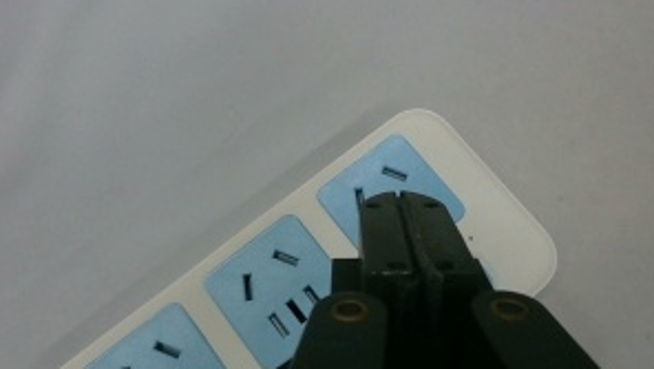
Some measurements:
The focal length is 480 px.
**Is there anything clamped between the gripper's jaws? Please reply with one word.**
No

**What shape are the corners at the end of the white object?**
They are smoothly rounded.

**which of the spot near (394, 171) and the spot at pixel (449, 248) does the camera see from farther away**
the spot near (394, 171)

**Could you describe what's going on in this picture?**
A white power strip with light blue socket panels lies diagonally on a plain, pale grey surface. A dark gripper with its jaws closed reaches in from the bottom, covering part of the strip near its end.

